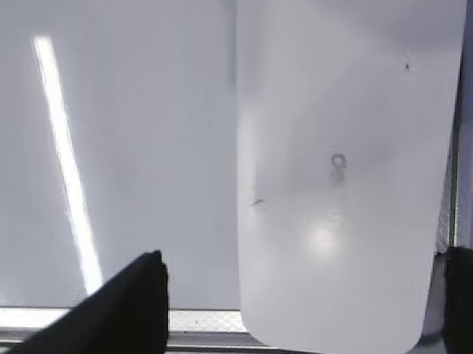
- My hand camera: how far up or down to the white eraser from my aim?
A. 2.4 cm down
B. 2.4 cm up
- B
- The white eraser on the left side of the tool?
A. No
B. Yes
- A
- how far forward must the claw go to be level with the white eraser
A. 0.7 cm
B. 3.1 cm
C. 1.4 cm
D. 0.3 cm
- B
